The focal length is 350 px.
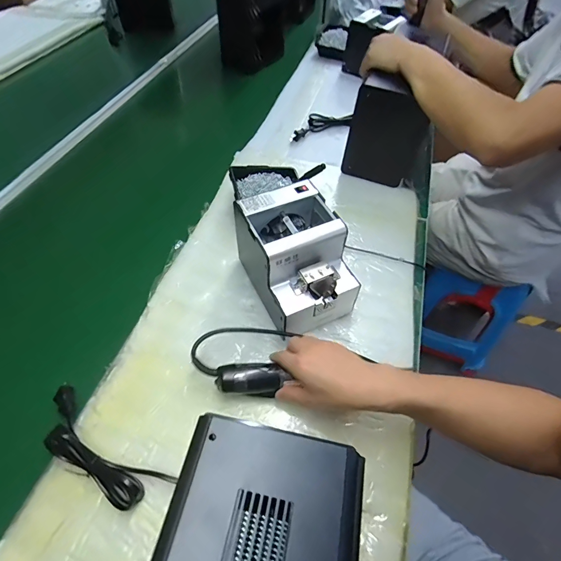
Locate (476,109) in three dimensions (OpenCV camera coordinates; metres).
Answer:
(0.300, -0.262, 0.540)

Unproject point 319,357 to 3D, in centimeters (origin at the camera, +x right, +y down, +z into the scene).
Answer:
(4.8, 9.4, 42.9)

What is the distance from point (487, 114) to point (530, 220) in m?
0.391

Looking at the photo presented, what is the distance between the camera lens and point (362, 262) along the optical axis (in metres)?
0.635

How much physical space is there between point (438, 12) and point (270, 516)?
1257mm

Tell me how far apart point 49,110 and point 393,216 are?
1.173 metres

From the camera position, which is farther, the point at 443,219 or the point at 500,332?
the point at 500,332

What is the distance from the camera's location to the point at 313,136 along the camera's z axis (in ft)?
2.977

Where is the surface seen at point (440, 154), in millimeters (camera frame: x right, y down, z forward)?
(457, -362, 1008)

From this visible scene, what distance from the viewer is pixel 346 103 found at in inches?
40.63

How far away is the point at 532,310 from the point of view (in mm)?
1521

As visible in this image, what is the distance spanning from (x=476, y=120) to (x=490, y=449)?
1.522ft

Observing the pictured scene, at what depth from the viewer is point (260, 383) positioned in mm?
464

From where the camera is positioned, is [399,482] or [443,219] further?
[443,219]

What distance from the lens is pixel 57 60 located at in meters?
1.165

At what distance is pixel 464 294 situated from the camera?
110.2cm

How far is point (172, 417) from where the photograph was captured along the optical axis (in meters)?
0.466

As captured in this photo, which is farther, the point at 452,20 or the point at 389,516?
the point at 452,20

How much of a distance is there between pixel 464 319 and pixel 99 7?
190.2cm

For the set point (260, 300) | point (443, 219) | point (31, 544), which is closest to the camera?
point (31, 544)

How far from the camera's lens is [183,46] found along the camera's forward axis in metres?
1.218

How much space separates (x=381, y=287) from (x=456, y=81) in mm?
351

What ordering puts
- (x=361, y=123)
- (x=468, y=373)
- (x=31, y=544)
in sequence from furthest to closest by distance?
(x=468, y=373), (x=361, y=123), (x=31, y=544)
